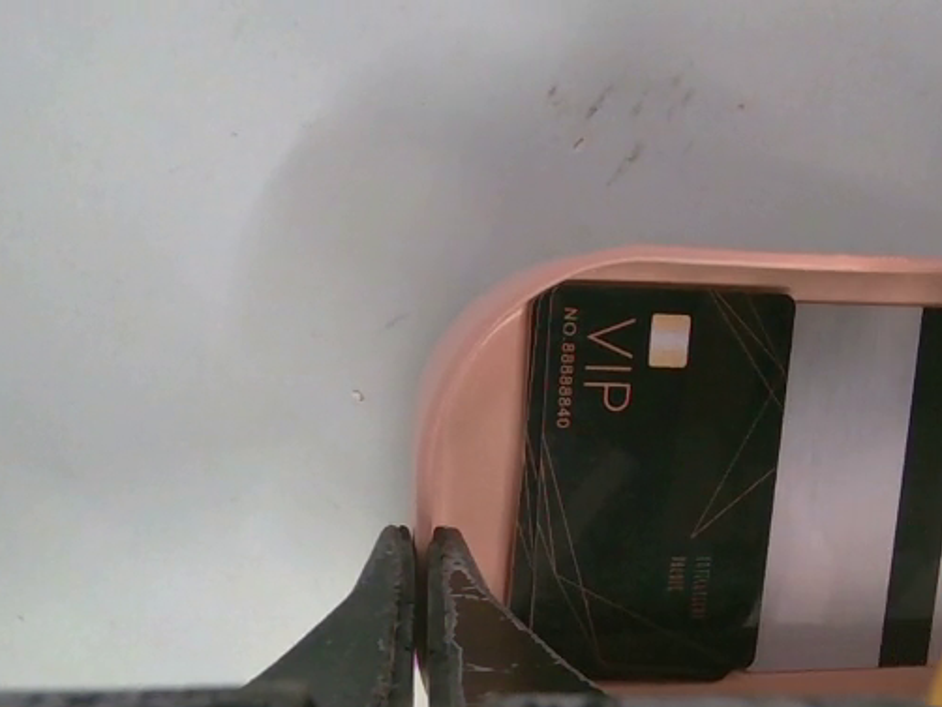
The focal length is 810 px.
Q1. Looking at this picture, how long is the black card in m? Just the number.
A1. 0.085

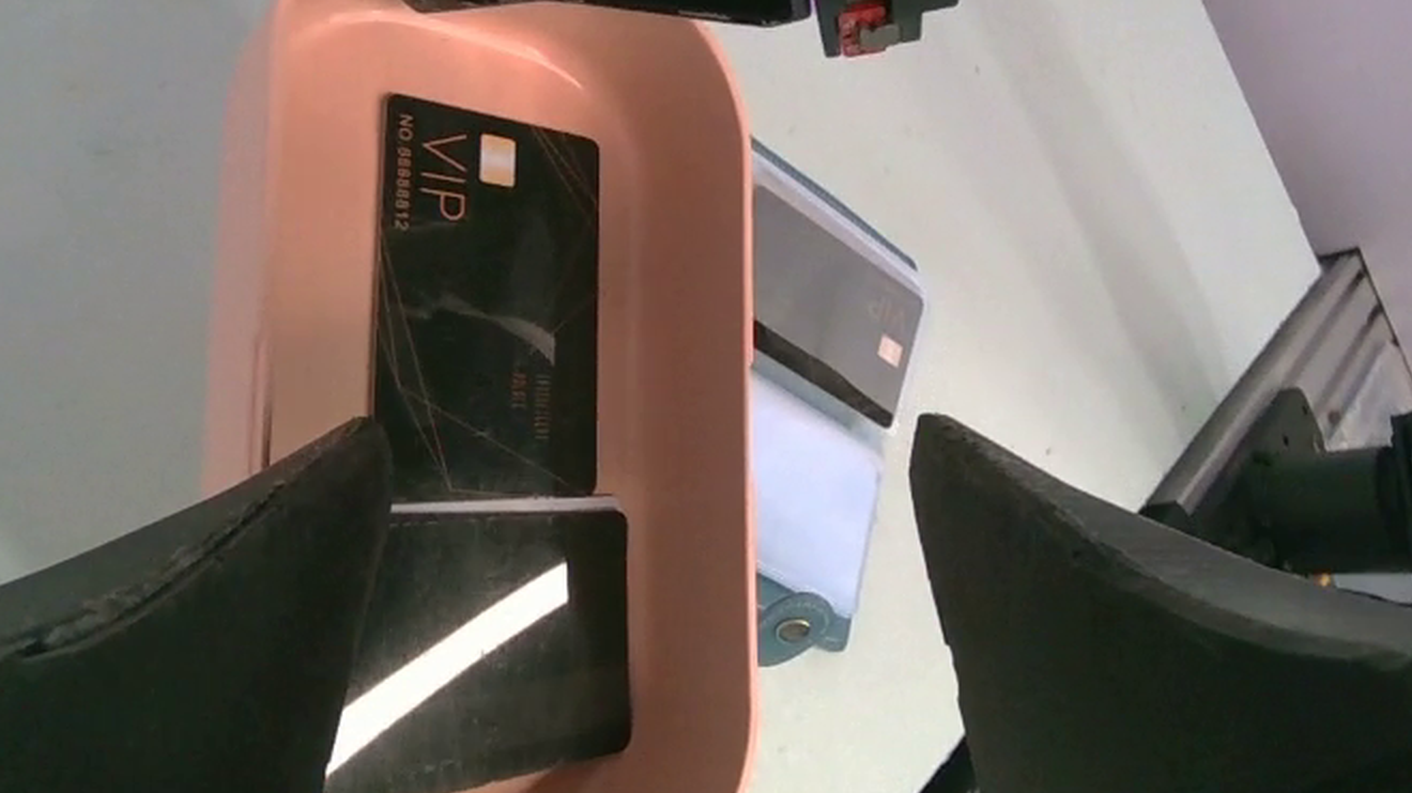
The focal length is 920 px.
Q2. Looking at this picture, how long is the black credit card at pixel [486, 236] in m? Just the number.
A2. 0.083

